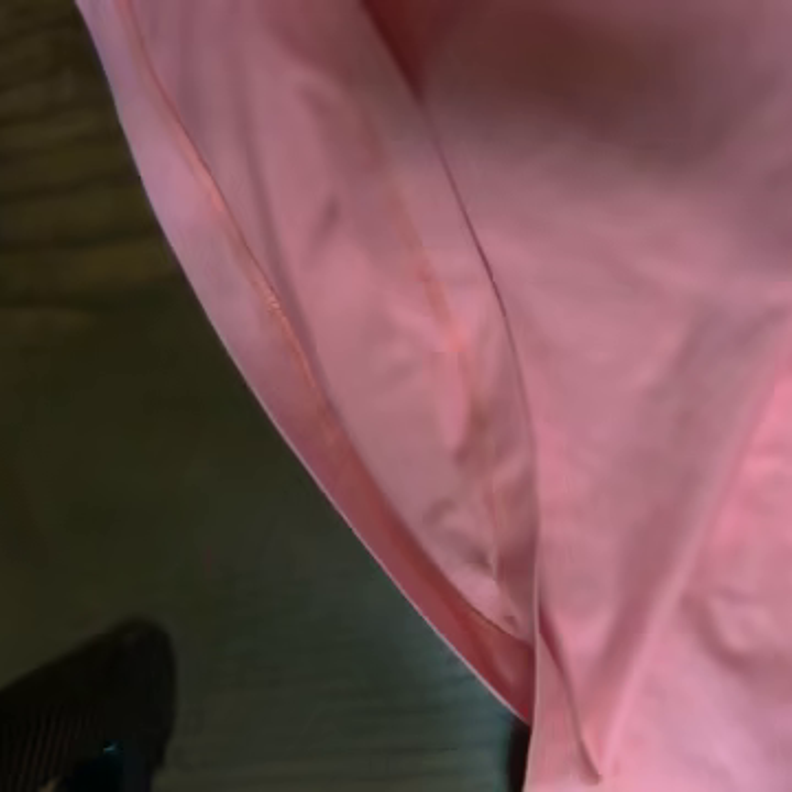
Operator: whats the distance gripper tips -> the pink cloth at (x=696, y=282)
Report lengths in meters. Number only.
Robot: 0.137
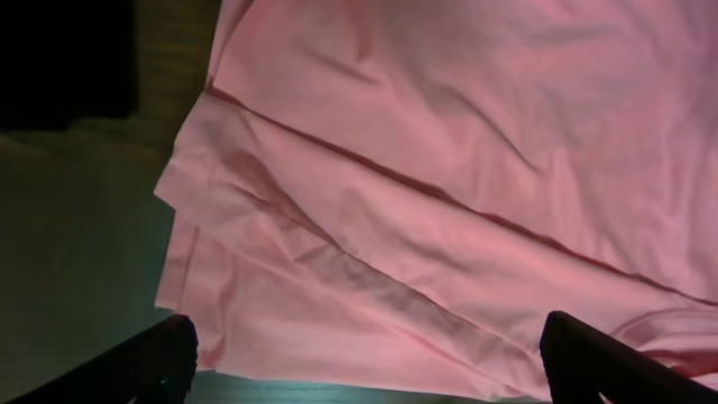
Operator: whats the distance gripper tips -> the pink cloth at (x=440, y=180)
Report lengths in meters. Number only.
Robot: 0.171
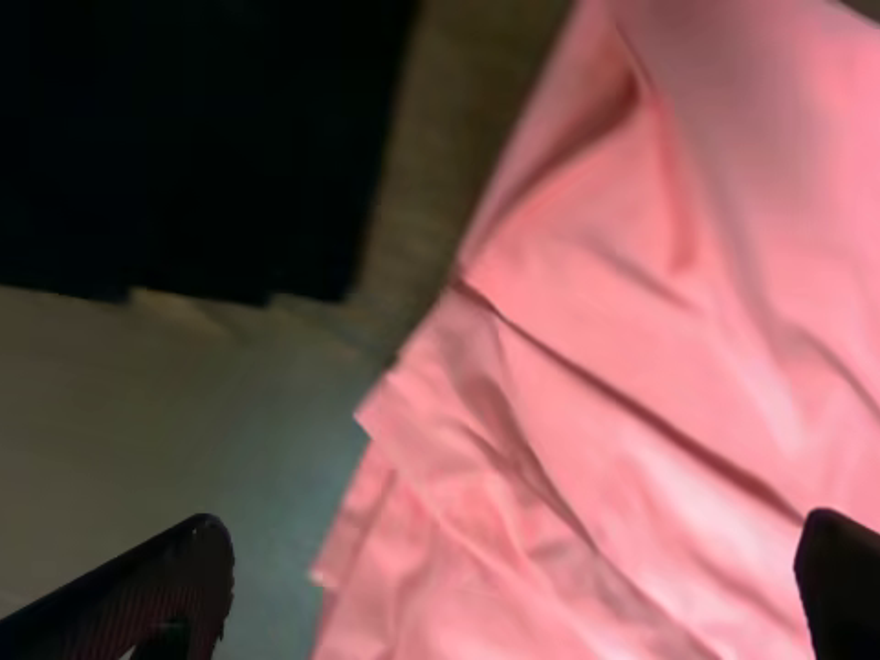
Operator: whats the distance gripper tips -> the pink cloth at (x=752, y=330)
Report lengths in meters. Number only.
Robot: 0.190
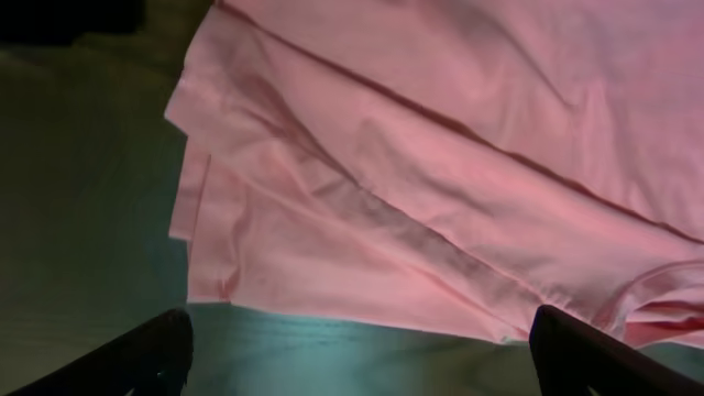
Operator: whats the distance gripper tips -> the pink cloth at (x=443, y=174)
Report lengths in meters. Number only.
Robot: 0.162
